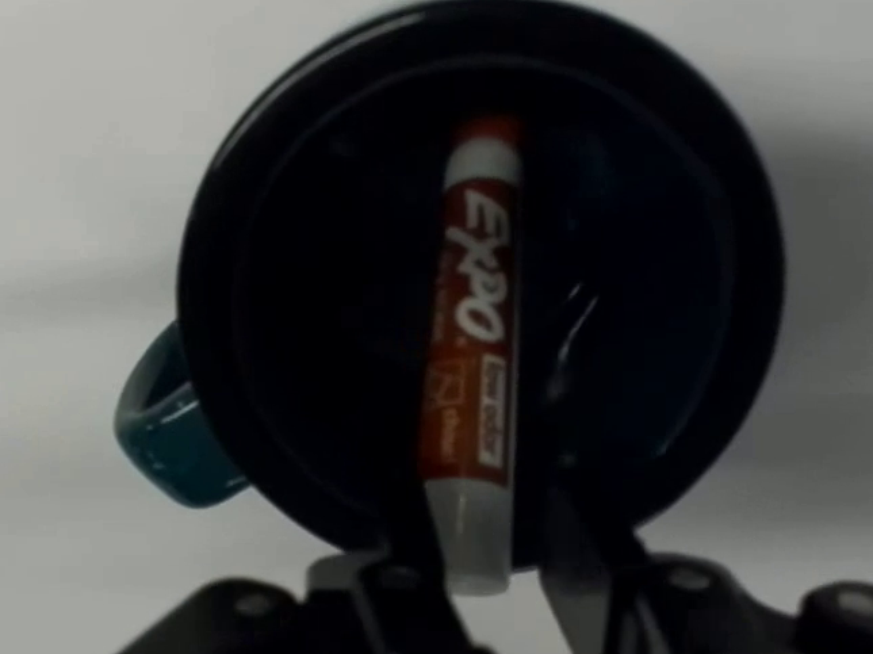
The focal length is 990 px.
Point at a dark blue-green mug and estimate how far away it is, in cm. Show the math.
Pixel: (271, 393)
Endpoints: (199, 187), (755, 393)
Size in pixels = sqrt((755 - 199)**2 + (393 - 187)**2) = 593 px
Physical size ~ 10.2 cm
Depth = focal length * physical size / size in pixels = 990 * 10.2 / 593 = 17.0 cm
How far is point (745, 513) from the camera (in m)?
0.290
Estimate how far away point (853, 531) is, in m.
0.291
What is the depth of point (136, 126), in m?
0.246
